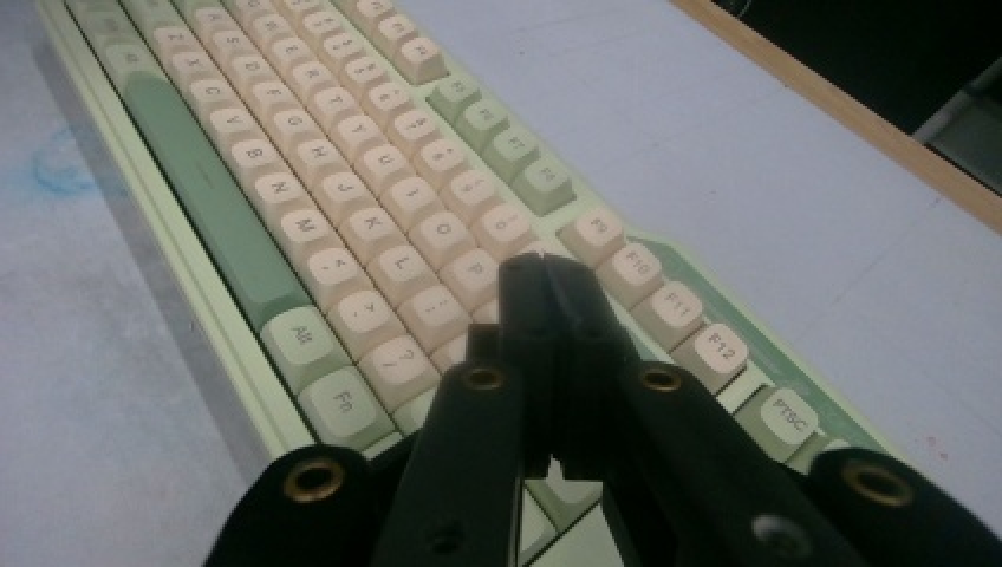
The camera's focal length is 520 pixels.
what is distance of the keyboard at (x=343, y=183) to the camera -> 7.0 inches
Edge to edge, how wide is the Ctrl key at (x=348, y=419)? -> 0.7 inches
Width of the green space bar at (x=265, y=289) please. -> 0.7 inches
